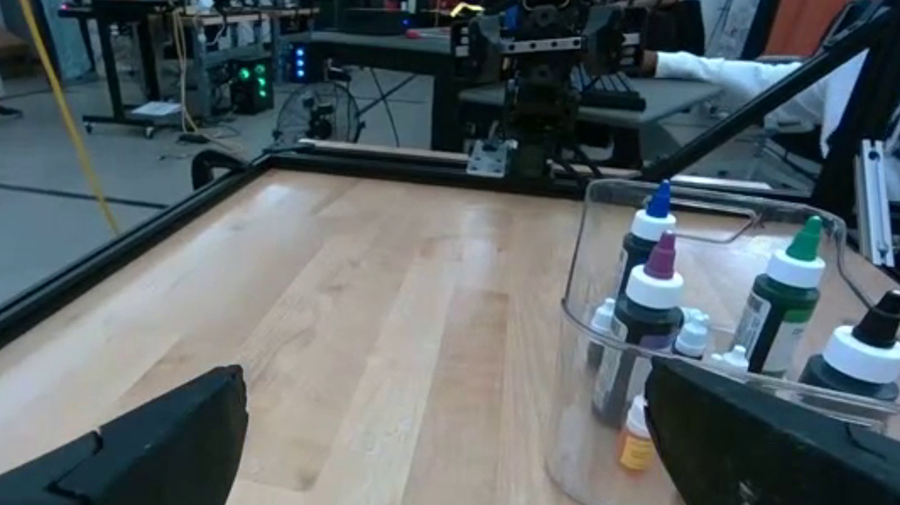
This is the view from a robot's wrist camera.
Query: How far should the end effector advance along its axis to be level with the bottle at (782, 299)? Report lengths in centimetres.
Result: 20 centimetres.
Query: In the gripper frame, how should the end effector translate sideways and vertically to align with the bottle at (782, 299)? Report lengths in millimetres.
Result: Right by 220 millimetres, down by 64 millimetres.
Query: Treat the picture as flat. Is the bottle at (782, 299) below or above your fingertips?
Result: Above.
